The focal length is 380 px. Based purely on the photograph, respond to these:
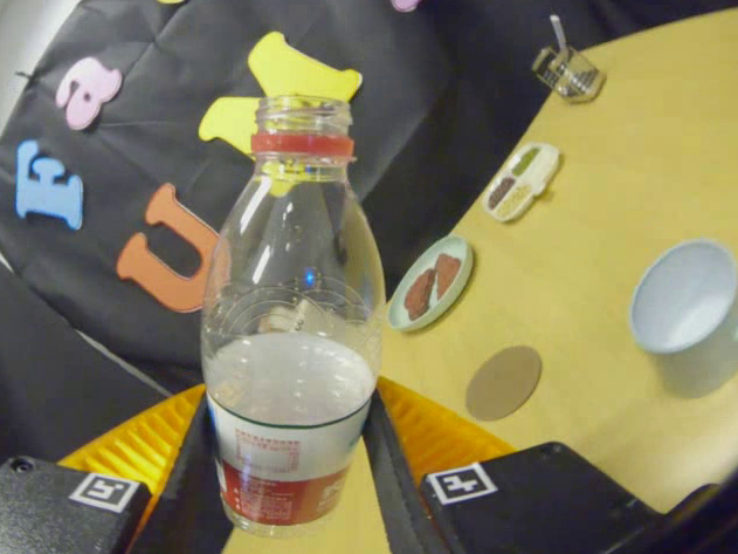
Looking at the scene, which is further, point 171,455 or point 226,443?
point 226,443

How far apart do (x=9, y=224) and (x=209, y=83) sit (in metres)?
0.884

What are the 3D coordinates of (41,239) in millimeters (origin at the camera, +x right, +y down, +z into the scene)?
(-995, -94, 832)

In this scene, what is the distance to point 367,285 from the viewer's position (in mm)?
112

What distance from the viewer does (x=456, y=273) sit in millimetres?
648

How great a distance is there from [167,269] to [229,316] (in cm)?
90.7

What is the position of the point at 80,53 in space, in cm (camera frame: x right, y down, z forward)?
(-82.3, -74.8, 66.5)

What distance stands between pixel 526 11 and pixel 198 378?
4.878 ft

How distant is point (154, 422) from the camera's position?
10.2cm

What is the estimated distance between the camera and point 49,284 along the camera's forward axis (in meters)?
0.841

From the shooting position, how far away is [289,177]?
0.100 meters

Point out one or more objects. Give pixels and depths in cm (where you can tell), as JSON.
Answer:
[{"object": "wooden table", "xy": [645, 185]}, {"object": "small glass holder", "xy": [567, 73]}, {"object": "small green plate", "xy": [430, 282], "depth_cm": 71.4}, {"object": "white cup", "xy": [691, 314]}, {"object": "white oblong dish", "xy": [522, 180], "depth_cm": 62.3}, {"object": "round brown coaster", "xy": [503, 382], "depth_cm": 39.2}]

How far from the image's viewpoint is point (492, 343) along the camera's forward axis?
462 mm

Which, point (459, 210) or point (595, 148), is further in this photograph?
point (459, 210)

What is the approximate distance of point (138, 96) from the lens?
0.730 meters

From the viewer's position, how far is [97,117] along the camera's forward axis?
741 millimetres

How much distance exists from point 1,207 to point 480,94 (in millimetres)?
1524

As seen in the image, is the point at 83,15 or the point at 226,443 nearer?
the point at 226,443
